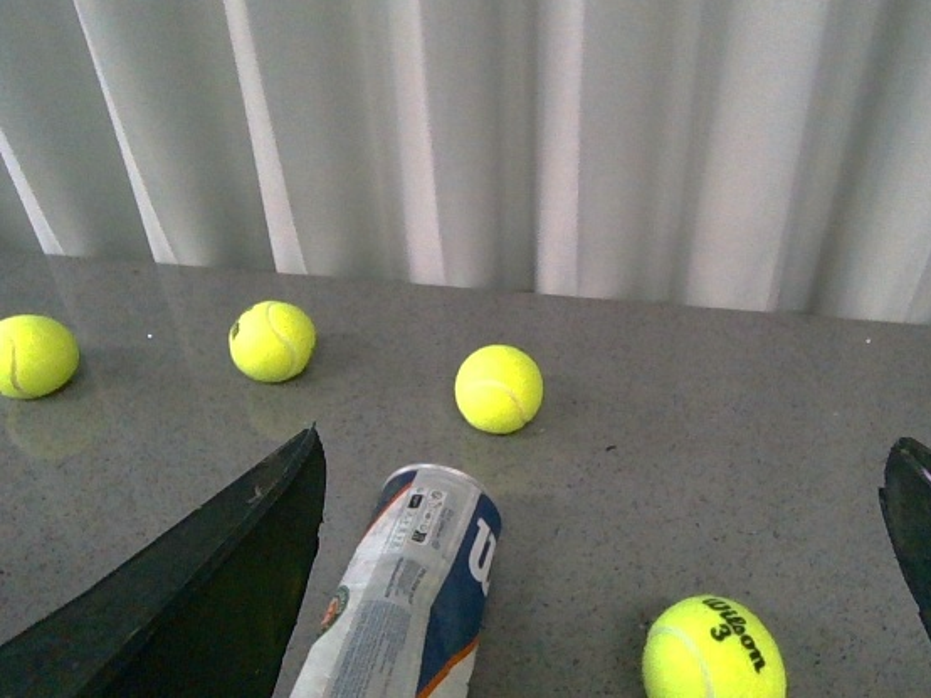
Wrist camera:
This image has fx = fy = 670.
**Question:** Horizontally speaking, is the tennis can at 400,623 right of the tool tip? Yes or no?
**Answer:** no

**Question:** Please report the up or down distance, in the wrist camera image, between the gripper's pointing line and the tennis can at 400,623. Use inches.
**Answer:** Approximately 8.4 in down.

**Question:** would 10 in of forward travel leave the gripper short of the tennis can at 400,623
Yes or no?
**Answer:** no

